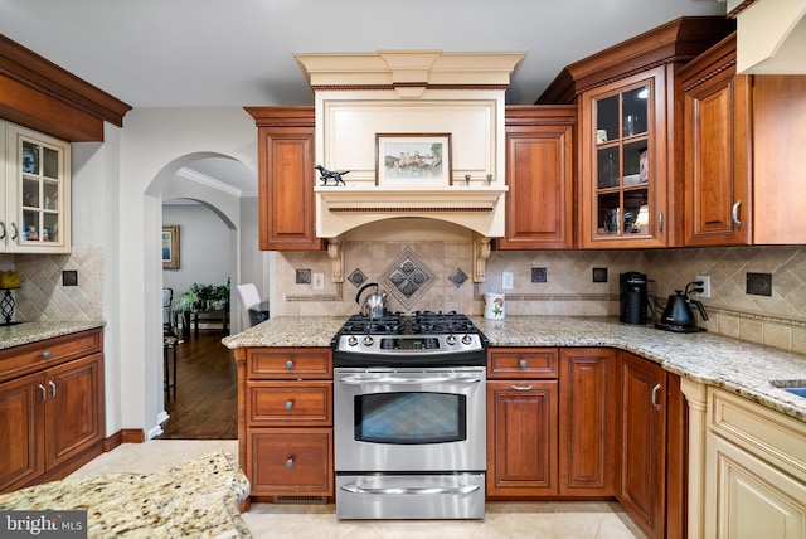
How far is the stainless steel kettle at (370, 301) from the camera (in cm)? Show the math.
Edge pixels: (371, 282), (372, 318)
Real size: about 24.0 cm
Size in pixels = sqrt((372 - 371)^2 + (318 - 282)^2) = 36 px
Focal length: about 380 px
Depth = focal length * real size / size in pixels = 380 * 24.0 / 36 = 253.3 cm
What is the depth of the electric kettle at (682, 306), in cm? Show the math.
Edge pixels: (658, 319), (708, 319)
Real size: about 28.2 cm
Size in pixels = 708 - 658 = 50 px
Depth = focal length * real size / size in pixels = 380 * 28.2 / 50 = 214.3 cm
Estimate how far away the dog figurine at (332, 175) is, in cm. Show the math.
Edge pixels: (314, 167), (348, 173)
Real size: about 19.7 cm
Size in pixels = sqrt((348 - 314)^2 + (173 - 167)^2) = 35 px
Depth = focal length * real size / size in pixels = 380 * 19.7 / 35 = 213.9 cm
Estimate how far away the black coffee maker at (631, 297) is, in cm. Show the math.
Edge pixels: (633, 271), (633, 324)
Real size: about 32.9 cm
Size in pixels = 324 - 271 = 53 px
Depth = focal length * real size / size in pixels = 380 * 32.9 / 53 = 235.9 cm
